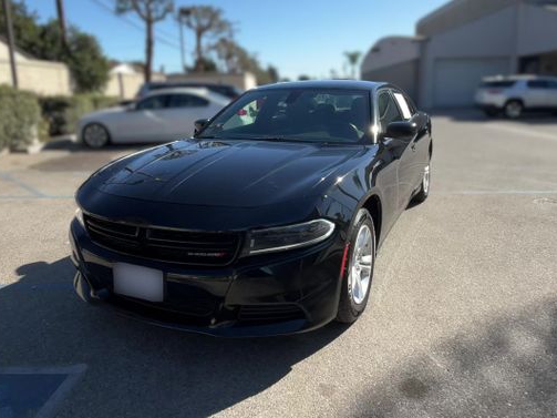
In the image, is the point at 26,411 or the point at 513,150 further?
the point at 513,150

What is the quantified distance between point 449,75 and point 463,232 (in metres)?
27.5

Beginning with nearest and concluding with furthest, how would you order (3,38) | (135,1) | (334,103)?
(334,103) → (3,38) → (135,1)

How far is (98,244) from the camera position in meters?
2.98

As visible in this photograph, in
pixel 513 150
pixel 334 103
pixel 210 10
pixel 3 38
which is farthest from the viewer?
pixel 210 10

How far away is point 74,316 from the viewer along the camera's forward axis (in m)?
3.45

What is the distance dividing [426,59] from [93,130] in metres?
23.2

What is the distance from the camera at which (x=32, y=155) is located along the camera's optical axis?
11824 millimetres

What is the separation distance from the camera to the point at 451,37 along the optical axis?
97.1 ft

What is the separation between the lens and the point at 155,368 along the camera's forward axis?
2880 millimetres

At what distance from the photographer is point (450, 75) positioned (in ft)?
100.0

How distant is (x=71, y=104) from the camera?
1608 cm

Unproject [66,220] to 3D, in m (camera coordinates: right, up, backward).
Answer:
(-2.45, -0.13, -5.80)

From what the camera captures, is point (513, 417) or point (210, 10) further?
point (210, 10)

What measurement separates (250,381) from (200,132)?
2.40 meters

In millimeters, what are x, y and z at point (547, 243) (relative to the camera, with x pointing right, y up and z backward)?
(2575, -330, -5055)

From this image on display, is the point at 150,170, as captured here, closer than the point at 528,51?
Yes

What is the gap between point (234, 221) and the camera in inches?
104

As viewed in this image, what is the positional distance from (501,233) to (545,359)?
2567 millimetres

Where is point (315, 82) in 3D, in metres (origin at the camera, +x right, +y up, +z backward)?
(0.33, 1.16, -4.74)

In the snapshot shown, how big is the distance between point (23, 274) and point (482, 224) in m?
4.64

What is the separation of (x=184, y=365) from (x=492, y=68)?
101 feet

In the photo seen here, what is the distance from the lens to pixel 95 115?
12727 mm
